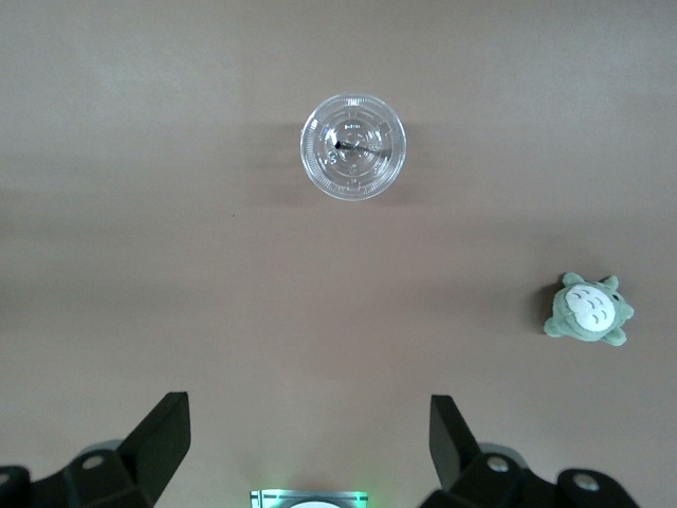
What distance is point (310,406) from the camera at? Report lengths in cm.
Approximately 63.2 centimetres.
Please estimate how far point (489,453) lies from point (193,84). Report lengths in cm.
They're about 52.2 centimetres apart.
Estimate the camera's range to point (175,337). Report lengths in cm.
About 59.9 centimetres from the camera.
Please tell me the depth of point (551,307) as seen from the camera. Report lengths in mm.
Estimated at 582 millimetres.
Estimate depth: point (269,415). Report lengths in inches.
Point (269,415) sits about 25.1 inches away.
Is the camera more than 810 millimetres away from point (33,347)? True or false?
False.
